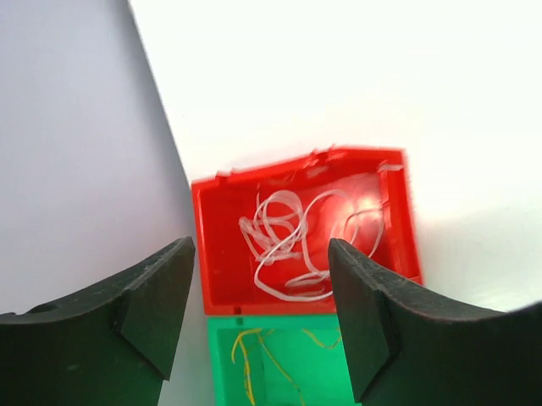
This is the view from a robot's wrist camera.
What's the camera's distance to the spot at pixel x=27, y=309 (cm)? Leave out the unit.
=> 21.6
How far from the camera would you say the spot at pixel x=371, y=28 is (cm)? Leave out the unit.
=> 30.9
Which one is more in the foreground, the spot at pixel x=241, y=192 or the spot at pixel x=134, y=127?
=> spot at pixel x=241, y=192
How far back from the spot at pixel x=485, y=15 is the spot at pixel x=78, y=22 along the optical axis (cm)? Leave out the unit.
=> 9.8
